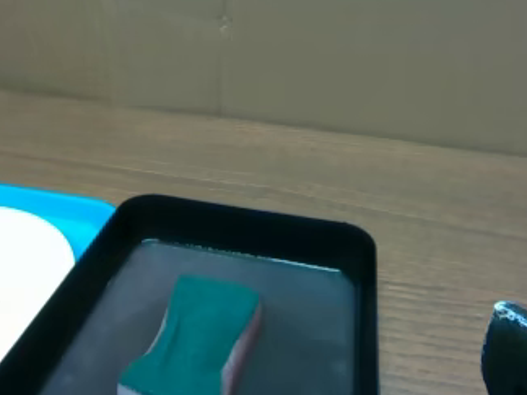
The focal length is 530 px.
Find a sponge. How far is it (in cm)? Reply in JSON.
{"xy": [176, 384], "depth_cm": 26.5}
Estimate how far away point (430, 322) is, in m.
0.35
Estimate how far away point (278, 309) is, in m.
0.35
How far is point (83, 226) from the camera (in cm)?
42.8
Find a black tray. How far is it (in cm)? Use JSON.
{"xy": [176, 228], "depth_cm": 40.9}
